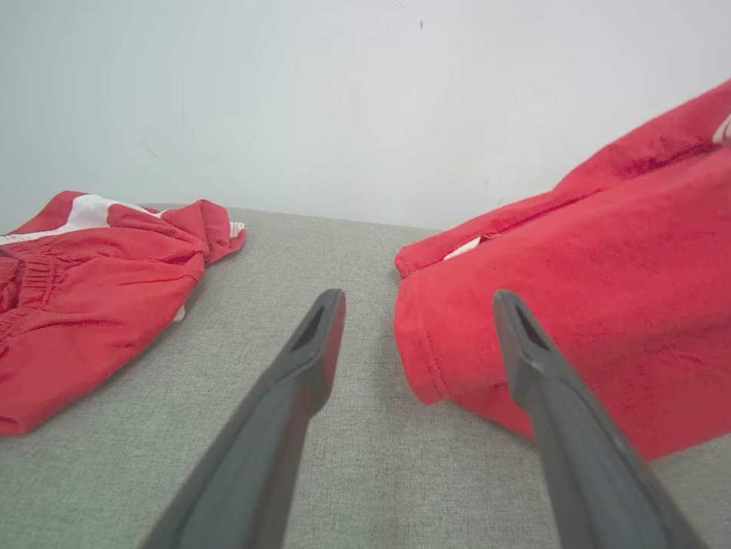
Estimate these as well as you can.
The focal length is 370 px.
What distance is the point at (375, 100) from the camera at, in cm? About 59.4 cm.
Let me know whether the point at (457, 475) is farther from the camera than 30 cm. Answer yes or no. no
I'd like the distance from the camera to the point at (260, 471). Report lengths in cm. About 6.2 cm from the camera.
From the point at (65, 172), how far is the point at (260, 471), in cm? It comes to 80.2 cm.
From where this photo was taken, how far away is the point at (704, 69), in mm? It's 540 mm away.
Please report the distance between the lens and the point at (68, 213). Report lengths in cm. Roughly 36.7 cm.
